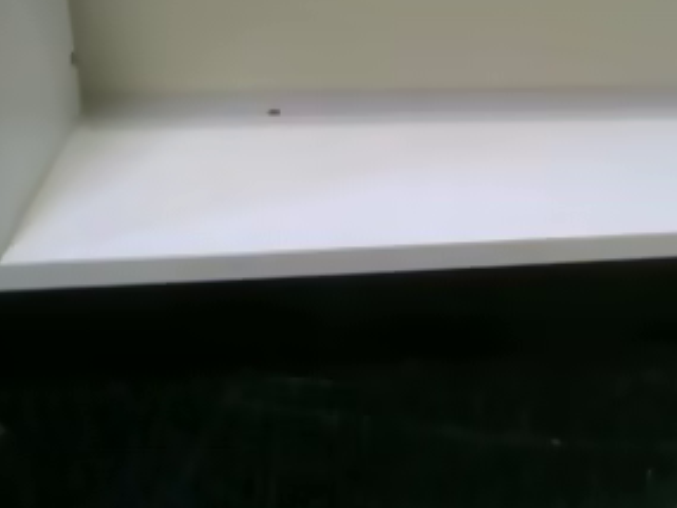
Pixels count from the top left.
depth of the surface at (609, 271)
(Unit: m) Round it. The depth is 0.47 m.
depth of the surface at (343, 331)
(Unit: m) Round it. The depth is 0.42 m.
depth of the surface at (214, 103)
(Unit: m) Round it. The depth is 0.47 m.
depth of the surface at (238, 65)
(Unit: m) Round it. The depth is 0.48 m.
